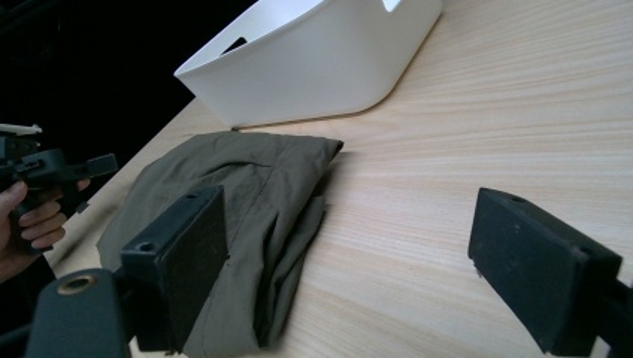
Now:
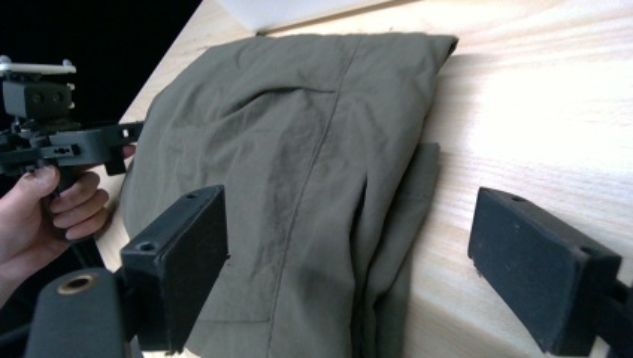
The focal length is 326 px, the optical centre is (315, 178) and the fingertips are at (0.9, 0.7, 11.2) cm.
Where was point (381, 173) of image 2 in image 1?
[286, 210]
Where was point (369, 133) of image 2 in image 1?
[283, 188]
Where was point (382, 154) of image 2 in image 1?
[288, 199]
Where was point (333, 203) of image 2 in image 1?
[258, 227]
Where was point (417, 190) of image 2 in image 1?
[308, 222]
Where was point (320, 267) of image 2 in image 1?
[244, 262]
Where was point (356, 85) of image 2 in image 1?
[282, 163]
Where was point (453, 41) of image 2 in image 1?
[339, 143]
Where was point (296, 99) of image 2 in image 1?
[247, 169]
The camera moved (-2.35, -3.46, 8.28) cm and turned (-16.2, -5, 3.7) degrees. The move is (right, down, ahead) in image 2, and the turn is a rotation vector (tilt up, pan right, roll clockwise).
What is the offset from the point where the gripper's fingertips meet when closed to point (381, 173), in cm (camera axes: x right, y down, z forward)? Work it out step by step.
Same point in image 1: (286, 210)
Lens distortion: small
Corrected for the turn = (286, 210) rotated by (16.2, 5, -3.7) degrees = (314, 118)
Shift in x = 314 - 381 = -67 px
Pixels from centre = 314 - 315 = -1 px
Depth = (focal length · move right - pixels from centre · move ahead) / shift = (326 · (-2.35) - (-1) · 8.28) / (-67) = (-766.1 - (-8.28)) / (-67) = -757.82 / (-67) = 11.3 cm
Right of the camera = (x - centre x) · depth / focal length = (381 - 315) · 11.3 / 326 = 2.3 cm
Down from the camera = (y - centre y) · depth / focal length = (173 - 178) · 11.3 / 326 = -0.2 cm
Offset = (right, down, depth) - fingertips = (2.3, -0.2, 11.3) - (0.9, 0.7, 11.2) = (1.4, -0.9, 0.1) cm
Between the fingers? yes
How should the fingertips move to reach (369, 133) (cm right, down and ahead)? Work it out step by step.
Same point in image 1: (283, 188)
Lens distortion: small
Corrected for the turn = (283, 188) rotated by (16.2, 5, -3.7) degrees = (309, 95)
Shift in x = 309 - 369 = -60 px
Pixels from centre = 309 - 315 = -6 px
Depth = (focal length · move right - pixels from centre · move ahead) / shift = (326 · (-2.35) - (-6) · 8.28) / (-60) = (-766.1 - (-49.68)) / (-60) = -716.42 / (-60) = 11.9 cm
Right of the camera = (x - centre x) · depth / focal length = (369 - 315) · 11.9 / 326 = 2.0 cm
Down from the camera = (y - centre y) · depth / focal length = (133 - 178) · 11.9 / 326 = -1.6 cm
Offset = (right, down, depth) - fingertips = (2.0, -1.6, 11.9) - (0.9, 0.7, 11.2) = (1.1, -2.3, 0.7) cm
Between the fingers? no
